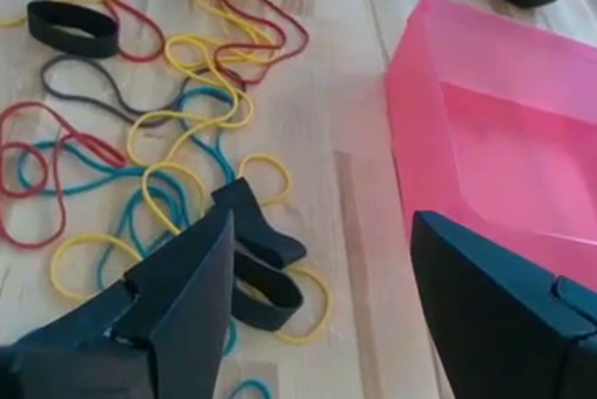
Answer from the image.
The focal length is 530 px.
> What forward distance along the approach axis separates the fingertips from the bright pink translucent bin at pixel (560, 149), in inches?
12.1 in ahead.
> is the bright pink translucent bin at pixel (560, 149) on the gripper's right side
yes
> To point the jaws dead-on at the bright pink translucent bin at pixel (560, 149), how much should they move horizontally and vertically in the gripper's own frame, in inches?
It's 8.4 in to the right and 3.8 in down.
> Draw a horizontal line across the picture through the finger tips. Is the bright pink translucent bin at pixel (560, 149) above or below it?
The bright pink translucent bin at pixel (560, 149) appears above the finger tips in the picture.
